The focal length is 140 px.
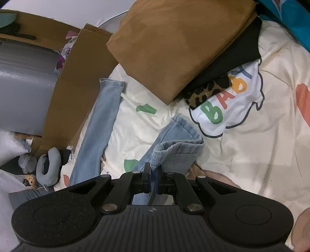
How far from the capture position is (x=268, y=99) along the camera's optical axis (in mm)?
167

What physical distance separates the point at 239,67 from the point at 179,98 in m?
0.131

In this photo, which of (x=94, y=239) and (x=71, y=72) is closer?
(x=94, y=239)

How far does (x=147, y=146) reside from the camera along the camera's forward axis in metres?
0.347

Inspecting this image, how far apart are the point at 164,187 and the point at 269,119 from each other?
188mm

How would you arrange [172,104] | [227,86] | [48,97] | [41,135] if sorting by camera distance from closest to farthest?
[227,86]
[172,104]
[48,97]
[41,135]

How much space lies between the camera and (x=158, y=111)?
0.325 meters

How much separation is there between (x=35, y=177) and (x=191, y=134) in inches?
41.59

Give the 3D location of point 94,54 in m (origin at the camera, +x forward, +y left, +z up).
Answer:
(0.409, 0.211, 0.269)

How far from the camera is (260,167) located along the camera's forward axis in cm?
17.3

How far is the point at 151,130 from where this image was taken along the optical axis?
1.111 feet

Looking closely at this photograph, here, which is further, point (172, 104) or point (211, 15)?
point (172, 104)

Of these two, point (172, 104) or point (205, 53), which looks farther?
point (172, 104)

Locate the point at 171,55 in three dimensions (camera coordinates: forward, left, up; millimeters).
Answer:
(220, -27, 133)

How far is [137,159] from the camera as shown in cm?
37.0

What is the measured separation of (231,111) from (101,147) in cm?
45.5

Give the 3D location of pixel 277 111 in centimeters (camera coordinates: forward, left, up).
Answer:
(15.5, -17.9, 3.2)

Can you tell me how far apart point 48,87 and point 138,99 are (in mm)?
481

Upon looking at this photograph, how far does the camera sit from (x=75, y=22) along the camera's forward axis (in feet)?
1.011

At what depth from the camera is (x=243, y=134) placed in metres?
0.198

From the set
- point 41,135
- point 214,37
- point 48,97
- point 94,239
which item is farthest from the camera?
point 41,135

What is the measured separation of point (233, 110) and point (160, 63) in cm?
14.9

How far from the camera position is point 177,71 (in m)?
0.223
